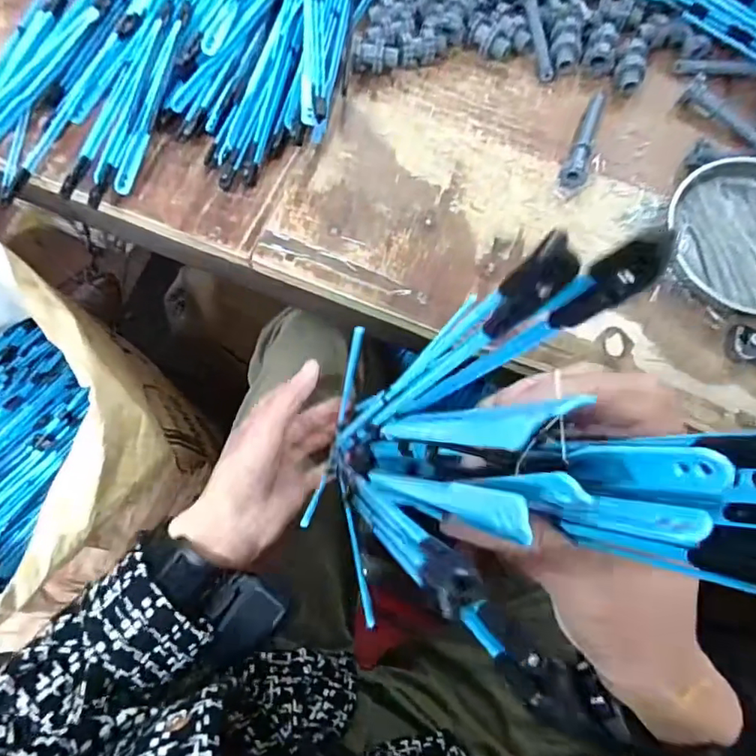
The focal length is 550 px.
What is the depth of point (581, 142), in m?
0.432
